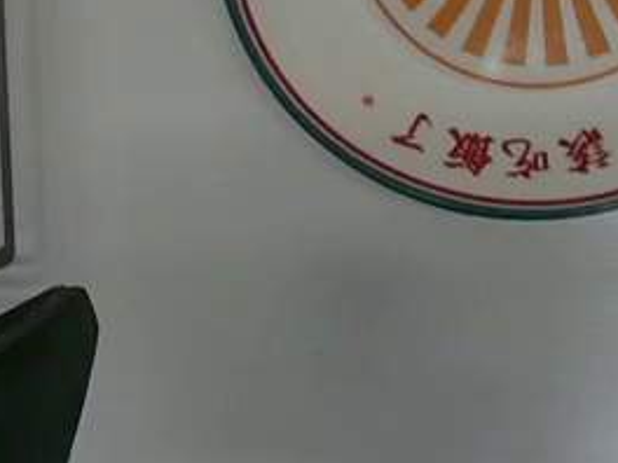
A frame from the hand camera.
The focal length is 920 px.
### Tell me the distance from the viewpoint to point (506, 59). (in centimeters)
29.6 cm

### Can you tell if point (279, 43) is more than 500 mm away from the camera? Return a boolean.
False

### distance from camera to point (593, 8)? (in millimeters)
288 mm

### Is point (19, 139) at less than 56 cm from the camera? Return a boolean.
True

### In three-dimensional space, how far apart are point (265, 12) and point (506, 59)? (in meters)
0.080 m

